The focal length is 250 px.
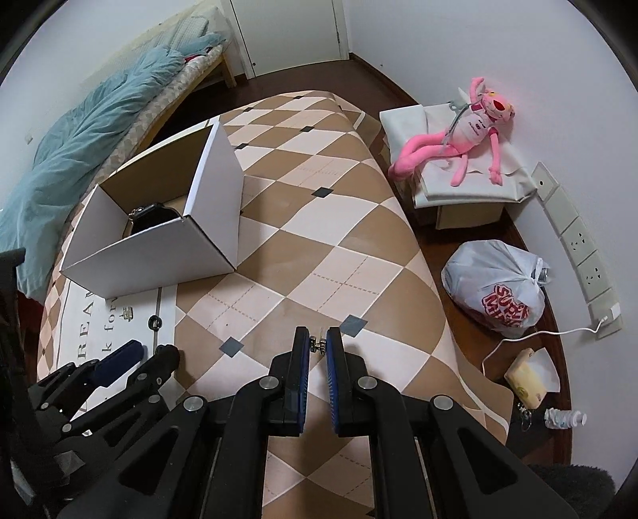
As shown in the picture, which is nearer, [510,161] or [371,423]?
[371,423]

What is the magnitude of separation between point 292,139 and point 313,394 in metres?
0.261

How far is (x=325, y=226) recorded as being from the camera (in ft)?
0.620

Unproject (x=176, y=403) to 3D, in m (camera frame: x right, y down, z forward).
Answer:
(-0.104, 0.097, 0.142)

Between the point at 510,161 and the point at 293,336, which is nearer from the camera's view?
the point at 293,336

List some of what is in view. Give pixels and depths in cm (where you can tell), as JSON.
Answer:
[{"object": "sparkly earring", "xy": [127, 313], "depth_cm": 18.4}, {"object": "wall socket strip", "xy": [582, 255]}, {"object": "small metal earring", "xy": [318, 344], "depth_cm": 14.5}, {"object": "pink plush toy", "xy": [458, 132], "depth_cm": 51.3}, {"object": "white cardboard box", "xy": [159, 255], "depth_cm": 14.9}, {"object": "tied plastic bag", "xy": [498, 283], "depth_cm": 42.1}]

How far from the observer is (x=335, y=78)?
1.350 meters

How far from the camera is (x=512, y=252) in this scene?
1.416 ft

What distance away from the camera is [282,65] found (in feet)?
5.230

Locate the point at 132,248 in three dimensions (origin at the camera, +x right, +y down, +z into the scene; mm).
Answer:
(-129, -16, 135)

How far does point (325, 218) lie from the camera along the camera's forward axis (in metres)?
0.193

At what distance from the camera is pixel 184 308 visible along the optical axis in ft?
0.582

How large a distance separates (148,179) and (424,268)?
28.3 centimetres

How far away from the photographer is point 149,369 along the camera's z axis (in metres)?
0.119

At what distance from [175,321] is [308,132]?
247 millimetres

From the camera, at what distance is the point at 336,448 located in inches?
4.45

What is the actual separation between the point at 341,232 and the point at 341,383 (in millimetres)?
124
